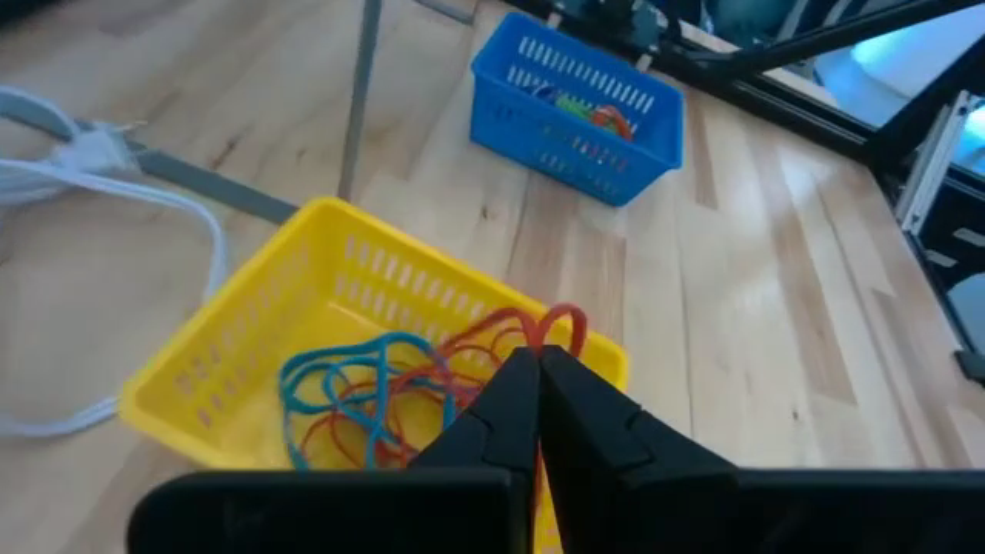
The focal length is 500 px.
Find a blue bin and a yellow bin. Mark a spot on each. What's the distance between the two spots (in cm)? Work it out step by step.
Blue bin: at (528, 59), depth ≈ 40.6 cm
Yellow bin: at (343, 282), depth ≈ 23.7 cm
Difference in the image plane ≈ 20.7 cm
Depth difference = 40.6 - 23.7 = 16.9 cm
Straight-line distance = √(difference in the image plane² + depth difference²) = √(20.7² + 16.9²) = 26.7 cm
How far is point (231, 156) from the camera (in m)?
0.285
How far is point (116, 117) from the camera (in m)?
0.274
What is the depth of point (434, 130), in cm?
35.9
